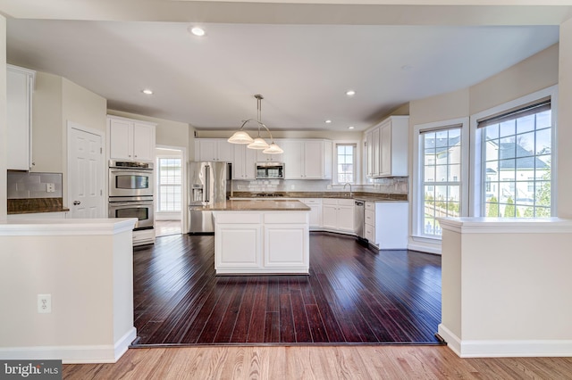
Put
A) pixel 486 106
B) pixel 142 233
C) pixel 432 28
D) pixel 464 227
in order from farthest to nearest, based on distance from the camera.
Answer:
pixel 142 233, pixel 486 106, pixel 432 28, pixel 464 227

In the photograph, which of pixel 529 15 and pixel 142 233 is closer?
pixel 529 15

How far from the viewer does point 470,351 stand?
1649 mm

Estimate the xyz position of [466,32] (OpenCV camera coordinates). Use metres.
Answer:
(1.65, -1.45, 2.28)

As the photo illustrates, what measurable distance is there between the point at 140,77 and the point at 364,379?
3.92m

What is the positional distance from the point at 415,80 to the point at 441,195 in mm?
1898

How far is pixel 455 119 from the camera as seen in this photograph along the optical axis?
382 centimetres

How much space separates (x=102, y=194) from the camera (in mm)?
4020

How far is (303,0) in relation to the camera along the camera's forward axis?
1.55 m

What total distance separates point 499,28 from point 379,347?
2906 mm

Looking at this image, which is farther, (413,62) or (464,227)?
(413,62)

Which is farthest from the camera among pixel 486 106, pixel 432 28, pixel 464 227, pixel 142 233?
pixel 142 233

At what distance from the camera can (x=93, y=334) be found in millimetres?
1614

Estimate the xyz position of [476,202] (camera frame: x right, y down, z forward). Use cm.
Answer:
(276, 17, 359)

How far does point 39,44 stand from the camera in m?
2.47

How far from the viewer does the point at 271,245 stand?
3.11m

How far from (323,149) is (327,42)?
12.5 feet

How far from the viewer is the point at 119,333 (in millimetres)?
1671

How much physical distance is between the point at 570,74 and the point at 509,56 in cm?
128

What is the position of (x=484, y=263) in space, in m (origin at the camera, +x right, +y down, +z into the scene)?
(1.33, 0.49, 1.66)

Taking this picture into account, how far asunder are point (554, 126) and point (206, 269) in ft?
14.0

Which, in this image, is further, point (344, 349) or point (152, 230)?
point (152, 230)

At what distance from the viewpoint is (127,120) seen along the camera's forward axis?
171 inches
